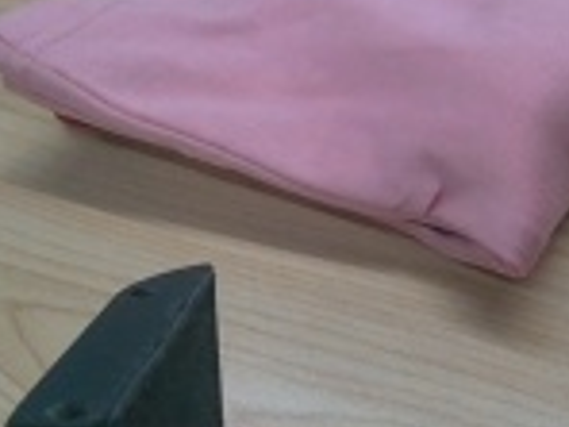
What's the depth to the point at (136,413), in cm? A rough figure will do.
8 cm

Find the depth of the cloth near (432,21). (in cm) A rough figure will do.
19 cm

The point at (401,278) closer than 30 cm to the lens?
Yes

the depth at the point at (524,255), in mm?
152 mm

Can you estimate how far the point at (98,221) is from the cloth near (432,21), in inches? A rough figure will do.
4 in

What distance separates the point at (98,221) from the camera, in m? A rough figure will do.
0.22 m

